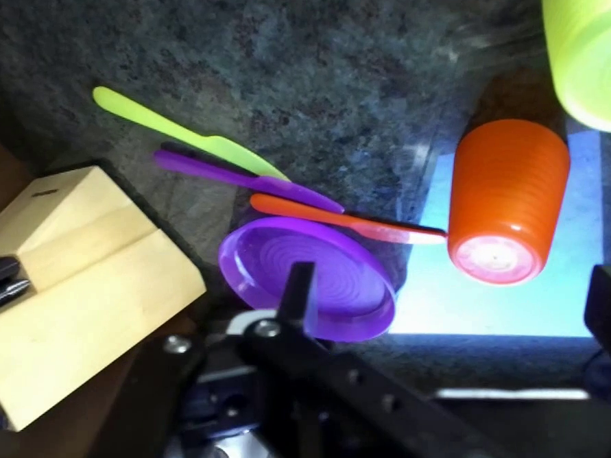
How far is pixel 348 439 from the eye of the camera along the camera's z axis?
83 mm

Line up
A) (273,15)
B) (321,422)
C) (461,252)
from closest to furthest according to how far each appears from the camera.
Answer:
(321,422) → (461,252) → (273,15)

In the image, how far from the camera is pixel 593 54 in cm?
18.0

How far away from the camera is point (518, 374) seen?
53.2cm

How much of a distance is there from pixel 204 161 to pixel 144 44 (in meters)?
0.108

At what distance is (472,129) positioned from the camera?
12.89 inches

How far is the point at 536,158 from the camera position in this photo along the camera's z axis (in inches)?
11.13

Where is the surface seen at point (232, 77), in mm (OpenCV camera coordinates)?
(-52, -110, 373)

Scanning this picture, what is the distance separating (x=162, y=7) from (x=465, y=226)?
0.248 m

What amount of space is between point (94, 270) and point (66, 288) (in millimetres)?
31

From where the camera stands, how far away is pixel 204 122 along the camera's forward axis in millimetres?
418

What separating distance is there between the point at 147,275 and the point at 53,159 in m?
0.151

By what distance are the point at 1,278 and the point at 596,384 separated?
1.797 ft

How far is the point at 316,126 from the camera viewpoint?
0.377 meters

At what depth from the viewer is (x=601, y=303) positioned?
0.142 metres

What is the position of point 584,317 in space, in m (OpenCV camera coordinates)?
(0.087, 0.028, 0.150)

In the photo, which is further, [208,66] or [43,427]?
[43,427]

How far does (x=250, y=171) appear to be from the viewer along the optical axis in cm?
44.3

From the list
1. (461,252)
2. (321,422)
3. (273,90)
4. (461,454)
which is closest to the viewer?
(461,454)

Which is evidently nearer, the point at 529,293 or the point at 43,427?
the point at 529,293

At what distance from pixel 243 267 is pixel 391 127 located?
0.860 feet

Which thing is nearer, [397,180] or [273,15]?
[273,15]

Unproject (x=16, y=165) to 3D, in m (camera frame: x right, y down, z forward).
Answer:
(-0.304, -0.067, 0.567)
